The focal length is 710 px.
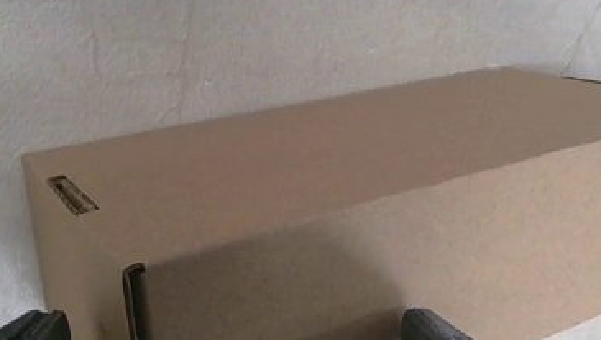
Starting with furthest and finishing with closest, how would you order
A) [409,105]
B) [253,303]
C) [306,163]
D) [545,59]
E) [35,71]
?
[545,59]
[409,105]
[35,71]
[306,163]
[253,303]

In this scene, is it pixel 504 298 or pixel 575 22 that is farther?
pixel 575 22

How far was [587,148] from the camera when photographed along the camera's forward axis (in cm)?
16.9

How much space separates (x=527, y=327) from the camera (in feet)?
0.566

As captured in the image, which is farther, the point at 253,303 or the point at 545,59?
the point at 545,59

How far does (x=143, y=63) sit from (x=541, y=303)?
0.410 ft

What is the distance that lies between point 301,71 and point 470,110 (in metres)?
0.056

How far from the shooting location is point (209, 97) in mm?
216

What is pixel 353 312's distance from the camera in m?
0.141

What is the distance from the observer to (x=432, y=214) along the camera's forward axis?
14.7cm

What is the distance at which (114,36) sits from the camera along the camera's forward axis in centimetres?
19.7

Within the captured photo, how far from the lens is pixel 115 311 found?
123 mm

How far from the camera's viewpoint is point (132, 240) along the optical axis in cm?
12.5

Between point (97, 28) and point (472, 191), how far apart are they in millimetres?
110

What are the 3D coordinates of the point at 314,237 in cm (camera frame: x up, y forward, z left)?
(-1.3, 13.2, -0.2)

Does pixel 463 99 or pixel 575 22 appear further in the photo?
pixel 575 22

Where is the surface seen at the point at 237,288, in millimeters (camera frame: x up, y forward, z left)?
(-21, 125, 11)

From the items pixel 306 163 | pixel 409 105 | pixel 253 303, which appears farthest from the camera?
pixel 409 105

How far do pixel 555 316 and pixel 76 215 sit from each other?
0.118 m

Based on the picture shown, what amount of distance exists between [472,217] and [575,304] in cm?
4.9

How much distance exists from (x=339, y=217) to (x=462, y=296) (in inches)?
1.63

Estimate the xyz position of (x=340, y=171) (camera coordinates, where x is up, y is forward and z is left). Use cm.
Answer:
(-0.1, 15.8, -0.9)

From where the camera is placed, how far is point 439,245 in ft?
0.492
